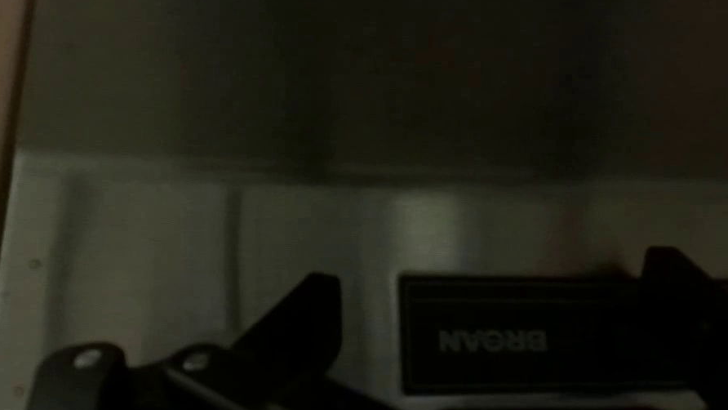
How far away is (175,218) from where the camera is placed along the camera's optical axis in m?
0.15

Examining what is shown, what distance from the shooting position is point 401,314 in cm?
15.3

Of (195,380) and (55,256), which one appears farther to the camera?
(55,256)

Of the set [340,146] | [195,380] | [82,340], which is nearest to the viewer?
[195,380]

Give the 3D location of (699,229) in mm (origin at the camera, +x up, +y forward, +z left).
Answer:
(-7, 174, -98)

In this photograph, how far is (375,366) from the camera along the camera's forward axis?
14.8cm

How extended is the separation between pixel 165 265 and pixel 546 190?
10.5 centimetres

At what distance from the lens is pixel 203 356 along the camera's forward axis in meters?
0.11

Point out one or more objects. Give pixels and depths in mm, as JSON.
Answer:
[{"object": "black panel", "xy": [494, 339], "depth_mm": 155}]

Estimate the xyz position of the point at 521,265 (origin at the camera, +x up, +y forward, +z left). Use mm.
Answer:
(-16, 163, -43)

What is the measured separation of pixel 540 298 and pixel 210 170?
94mm

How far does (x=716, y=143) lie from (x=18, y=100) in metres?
0.20

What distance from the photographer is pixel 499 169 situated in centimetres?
16.9

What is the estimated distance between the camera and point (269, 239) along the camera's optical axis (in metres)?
0.15

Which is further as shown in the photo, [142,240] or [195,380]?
[142,240]

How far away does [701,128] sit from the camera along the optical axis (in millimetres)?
176

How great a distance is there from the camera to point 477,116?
0.551 feet

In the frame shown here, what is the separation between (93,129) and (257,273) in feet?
0.18
